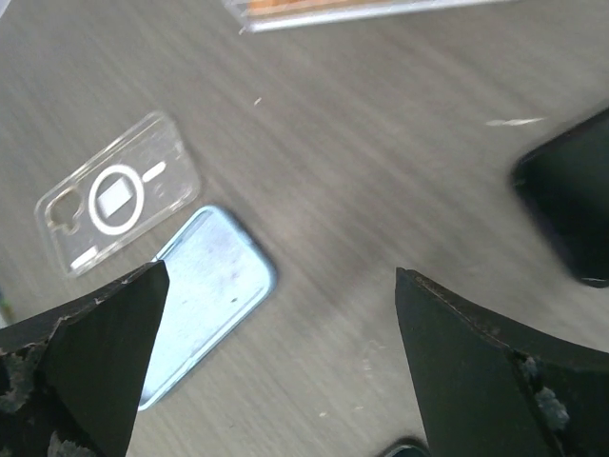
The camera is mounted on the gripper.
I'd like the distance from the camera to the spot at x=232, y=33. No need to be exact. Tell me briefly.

About 30 cm.

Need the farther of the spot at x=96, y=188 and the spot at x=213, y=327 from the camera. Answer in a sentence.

The spot at x=96, y=188 is further away.

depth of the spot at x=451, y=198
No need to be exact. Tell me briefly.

Somewhere near 24 cm.

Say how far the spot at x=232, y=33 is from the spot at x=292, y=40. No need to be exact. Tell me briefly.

Around 5 cm, point to point.

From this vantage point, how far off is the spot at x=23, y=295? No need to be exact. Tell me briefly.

35 cm from the camera.

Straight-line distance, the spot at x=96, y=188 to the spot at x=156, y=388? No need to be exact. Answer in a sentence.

They're about 17 cm apart.

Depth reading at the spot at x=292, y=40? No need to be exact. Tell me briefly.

Roughly 28 cm.

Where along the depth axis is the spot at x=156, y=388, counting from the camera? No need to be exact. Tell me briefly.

Estimated at 30 cm.

